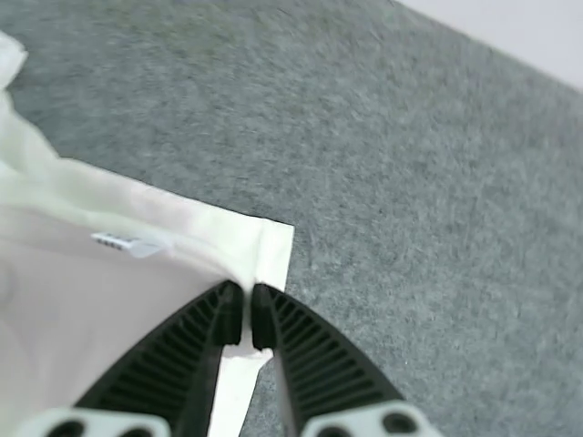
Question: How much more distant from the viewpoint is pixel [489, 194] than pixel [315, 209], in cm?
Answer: 4.4 cm.

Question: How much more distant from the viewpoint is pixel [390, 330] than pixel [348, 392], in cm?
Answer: 15.7 cm.

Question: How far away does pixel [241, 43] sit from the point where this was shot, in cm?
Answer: 30.3 cm.

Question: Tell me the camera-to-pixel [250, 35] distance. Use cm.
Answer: 30.9 cm.

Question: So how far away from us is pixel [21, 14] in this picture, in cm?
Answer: 26.5 cm.

